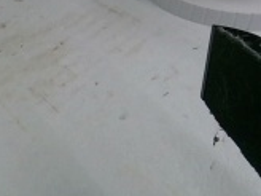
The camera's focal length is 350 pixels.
- Guess how far pixel (x=167, y=51) is from the lens.
A: 16 cm
B: 25 cm
- B
- What's the depth to pixel (x=248, y=12)?
A: 26 cm
B: 56 cm
C: 38 cm
- A
- I'm wondering how far pixel (x=248, y=12) is from pixel (x=24, y=105).
A: 8 cm
B: 17 cm
- B
- Is the distance from the camera to pixel (x=18, y=123) smaller than the distance from the camera to pixel (x=126, y=62)?
A: No
B: Yes
- B
- Tell me how far it is between pixel (x=38, y=172) and pixel (x=18, y=123).
A: 4 cm
B: 6 cm
- A
- Is pixel (x=24, y=105) more distant from the camera than 30 cm?
A: Yes
B: No
- B
- distance from camera to pixel (x=163, y=144)?
A: 10 cm
B: 5 cm
C: 20 cm
D: 3 cm
- C
- Find the distance between pixel (x=38, y=172) and the camera.
A: 9 cm
B: 18 cm
- B
